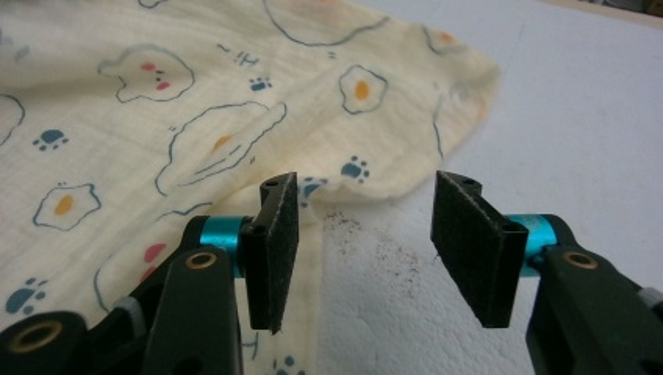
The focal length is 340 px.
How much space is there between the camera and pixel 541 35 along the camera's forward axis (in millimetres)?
258

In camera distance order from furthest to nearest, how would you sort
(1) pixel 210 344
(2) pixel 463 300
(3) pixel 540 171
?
(3) pixel 540 171, (2) pixel 463 300, (1) pixel 210 344

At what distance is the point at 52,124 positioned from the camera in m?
0.19

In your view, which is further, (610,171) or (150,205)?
(610,171)

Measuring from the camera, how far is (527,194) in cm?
16.6

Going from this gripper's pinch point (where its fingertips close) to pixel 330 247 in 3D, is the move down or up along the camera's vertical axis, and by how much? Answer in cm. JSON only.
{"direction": "down", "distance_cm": 2.0}

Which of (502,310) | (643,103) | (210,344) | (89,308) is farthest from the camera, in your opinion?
(643,103)

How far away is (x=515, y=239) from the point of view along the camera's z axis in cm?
7.0

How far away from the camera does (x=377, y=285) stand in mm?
138

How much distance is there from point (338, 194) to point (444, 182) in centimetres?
7.3

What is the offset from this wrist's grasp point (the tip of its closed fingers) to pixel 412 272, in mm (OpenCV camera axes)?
(25, 29, 29)

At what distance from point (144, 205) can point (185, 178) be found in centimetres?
2.1

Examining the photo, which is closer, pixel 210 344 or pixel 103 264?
pixel 210 344

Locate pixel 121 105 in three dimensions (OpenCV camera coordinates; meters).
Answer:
(-0.124, -0.048, 0.199)

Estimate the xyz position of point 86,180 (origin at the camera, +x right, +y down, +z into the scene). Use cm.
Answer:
(-12.2, -0.3, 16.9)

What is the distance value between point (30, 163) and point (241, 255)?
0.17 meters

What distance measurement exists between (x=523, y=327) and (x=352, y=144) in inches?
4.33

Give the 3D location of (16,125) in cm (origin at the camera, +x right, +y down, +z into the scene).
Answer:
(-17.7, -3.4, 19.0)

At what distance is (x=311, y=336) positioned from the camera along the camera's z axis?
0.13 m

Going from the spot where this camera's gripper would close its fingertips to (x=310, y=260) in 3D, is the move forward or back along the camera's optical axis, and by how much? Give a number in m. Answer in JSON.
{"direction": "forward", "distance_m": 0.032}

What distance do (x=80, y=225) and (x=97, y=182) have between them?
0.03m

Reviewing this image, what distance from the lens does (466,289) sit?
7.9cm

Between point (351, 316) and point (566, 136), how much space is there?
0.16 meters

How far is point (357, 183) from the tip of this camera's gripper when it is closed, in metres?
0.05

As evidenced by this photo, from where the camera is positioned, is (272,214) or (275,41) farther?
(275,41)

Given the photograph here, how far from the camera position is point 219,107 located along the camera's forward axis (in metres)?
0.20

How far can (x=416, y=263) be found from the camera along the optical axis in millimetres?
144
